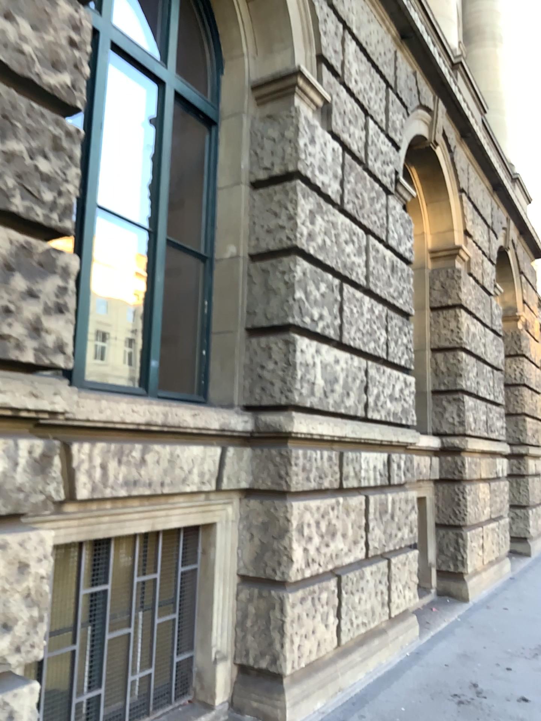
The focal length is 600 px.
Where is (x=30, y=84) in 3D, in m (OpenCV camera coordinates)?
(-0.86, -0.97, 2.19)

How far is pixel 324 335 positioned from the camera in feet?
13.3

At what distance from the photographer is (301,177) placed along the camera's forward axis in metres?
4.05

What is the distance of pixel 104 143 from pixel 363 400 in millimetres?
2488

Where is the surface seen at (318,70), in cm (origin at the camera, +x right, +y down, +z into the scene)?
(35, -203, 436)

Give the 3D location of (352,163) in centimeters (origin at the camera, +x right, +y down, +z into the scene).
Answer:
(65, -149, 477)

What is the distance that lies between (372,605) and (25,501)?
3.24 metres

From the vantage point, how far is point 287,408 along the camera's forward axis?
3.75 m

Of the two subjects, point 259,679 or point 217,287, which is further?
point 217,287

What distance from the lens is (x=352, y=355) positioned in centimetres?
439

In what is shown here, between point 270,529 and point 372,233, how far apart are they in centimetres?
255

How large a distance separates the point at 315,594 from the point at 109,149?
9.56 ft

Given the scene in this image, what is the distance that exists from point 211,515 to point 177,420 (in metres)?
0.66

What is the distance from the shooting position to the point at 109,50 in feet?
10.9

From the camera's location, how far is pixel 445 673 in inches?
168

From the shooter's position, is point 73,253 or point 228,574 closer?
point 73,253

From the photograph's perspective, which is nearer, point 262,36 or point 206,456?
point 206,456

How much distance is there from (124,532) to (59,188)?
159 centimetres

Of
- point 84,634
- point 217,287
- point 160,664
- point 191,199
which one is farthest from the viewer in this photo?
point 191,199

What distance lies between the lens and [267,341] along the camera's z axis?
3.74m

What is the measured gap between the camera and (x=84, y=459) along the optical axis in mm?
2680

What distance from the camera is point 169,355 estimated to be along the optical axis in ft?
12.5

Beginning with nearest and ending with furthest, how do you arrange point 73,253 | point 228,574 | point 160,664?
point 73,253
point 160,664
point 228,574
